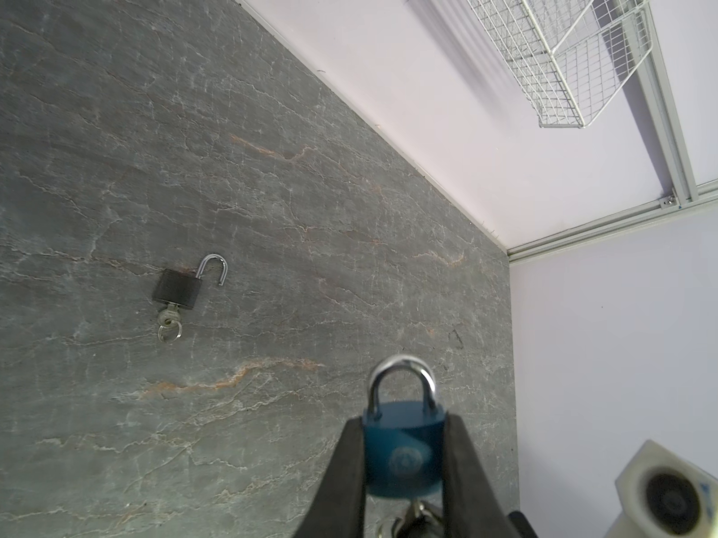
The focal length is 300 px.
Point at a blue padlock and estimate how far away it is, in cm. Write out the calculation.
Location: (404, 427)
Endpoints: (399, 497), (407, 355)
Apparent size = sqrt((407 - 399)^2 + (497 - 355)^2) = 142 px
Physical size ≈ 3.9 cm
Depth = focal length * physical size / apparent size = 300 * 3.9 / 142 = 8.2 cm
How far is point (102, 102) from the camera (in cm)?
28.7
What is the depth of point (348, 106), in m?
0.532
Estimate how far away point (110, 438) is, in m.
0.238
